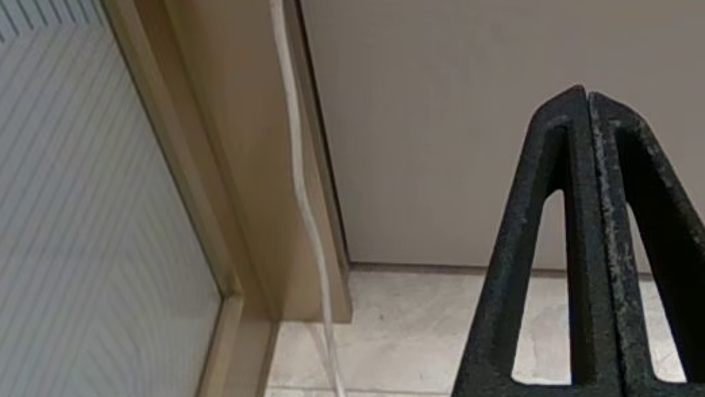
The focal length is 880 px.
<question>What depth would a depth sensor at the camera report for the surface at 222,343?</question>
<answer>about 77.8 centimetres</answer>
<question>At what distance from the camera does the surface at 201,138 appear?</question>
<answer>about 65.5 centimetres</answer>
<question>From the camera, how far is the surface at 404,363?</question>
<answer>about 85.3 centimetres</answer>
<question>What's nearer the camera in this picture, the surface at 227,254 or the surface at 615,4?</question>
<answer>the surface at 615,4</answer>
